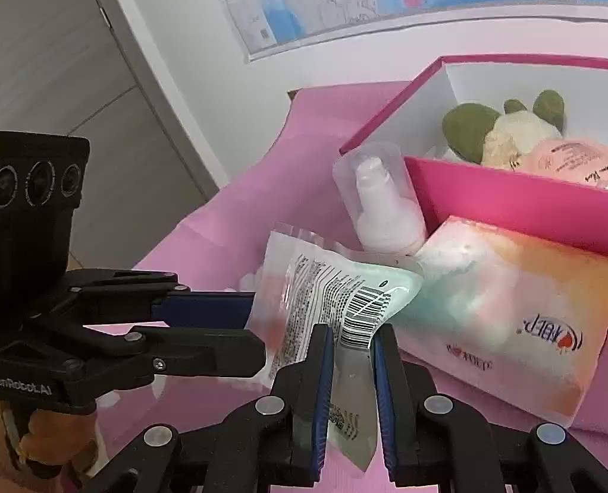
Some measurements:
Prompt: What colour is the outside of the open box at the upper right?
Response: Bright pink

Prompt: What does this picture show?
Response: Black robot grippers are holding a clear packet with a barcode label over a pink-covered surface, near a small pump bottle, a pastel pack and a box with a plush toy in it.

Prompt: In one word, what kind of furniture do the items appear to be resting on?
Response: Table

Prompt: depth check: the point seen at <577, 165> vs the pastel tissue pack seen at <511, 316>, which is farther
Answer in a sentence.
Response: That's the point seen at <577, 165>.

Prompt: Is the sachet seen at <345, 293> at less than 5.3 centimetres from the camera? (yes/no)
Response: no

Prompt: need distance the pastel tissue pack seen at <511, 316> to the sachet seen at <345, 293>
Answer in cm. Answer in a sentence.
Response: The distance is about 8.7 centimetres.

